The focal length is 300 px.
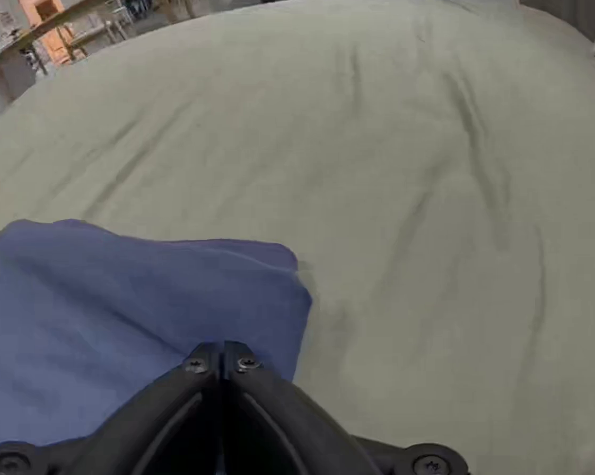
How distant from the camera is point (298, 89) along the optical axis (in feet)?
1.03

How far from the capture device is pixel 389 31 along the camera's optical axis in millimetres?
436

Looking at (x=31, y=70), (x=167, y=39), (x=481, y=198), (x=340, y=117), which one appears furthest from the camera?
(x=31, y=70)

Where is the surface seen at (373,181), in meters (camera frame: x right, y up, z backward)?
(0.055, 0.038, -0.210)

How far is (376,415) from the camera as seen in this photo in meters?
0.12

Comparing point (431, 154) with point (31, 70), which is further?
point (31, 70)

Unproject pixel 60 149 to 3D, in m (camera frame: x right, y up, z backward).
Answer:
(-0.326, 0.124, -0.316)

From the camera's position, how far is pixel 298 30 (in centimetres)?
48.5

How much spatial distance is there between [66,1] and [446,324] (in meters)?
7.98

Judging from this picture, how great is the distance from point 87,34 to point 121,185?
319.0 centimetres

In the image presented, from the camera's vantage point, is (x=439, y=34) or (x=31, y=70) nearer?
(x=439, y=34)

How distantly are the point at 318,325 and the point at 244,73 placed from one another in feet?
1.16

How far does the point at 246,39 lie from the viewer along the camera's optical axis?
1.601 ft

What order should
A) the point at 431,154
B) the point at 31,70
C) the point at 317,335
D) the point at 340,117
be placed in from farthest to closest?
the point at 31,70, the point at 340,117, the point at 431,154, the point at 317,335

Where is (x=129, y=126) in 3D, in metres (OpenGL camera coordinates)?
(-0.204, 0.140, -0.315)

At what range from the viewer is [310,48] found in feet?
1.33

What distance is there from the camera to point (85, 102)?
428 millimetres

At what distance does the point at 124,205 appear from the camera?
0.22 metres

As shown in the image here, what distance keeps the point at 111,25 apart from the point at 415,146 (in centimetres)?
332.3

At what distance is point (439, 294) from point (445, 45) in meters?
0.42

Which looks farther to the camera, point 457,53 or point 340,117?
point 457,53

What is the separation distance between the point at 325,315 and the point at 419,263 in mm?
62

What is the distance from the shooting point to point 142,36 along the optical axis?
2.642ft
